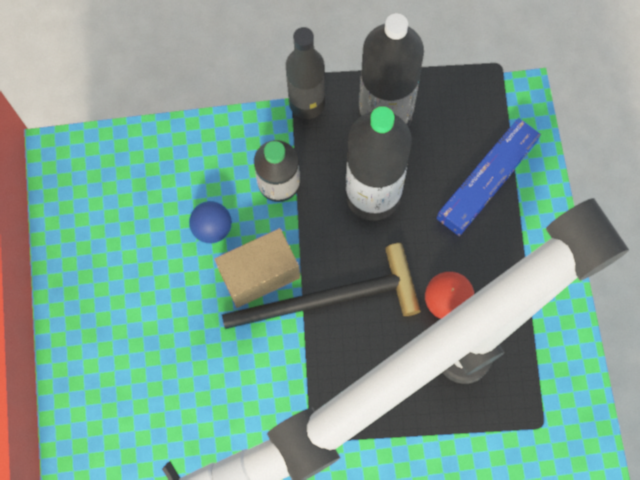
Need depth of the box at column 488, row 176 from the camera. approx. 1.6m
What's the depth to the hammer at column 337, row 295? approx. 1.6m
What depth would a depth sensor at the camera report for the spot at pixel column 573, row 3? approx. 2.4m
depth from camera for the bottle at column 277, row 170 approx. 1.6m
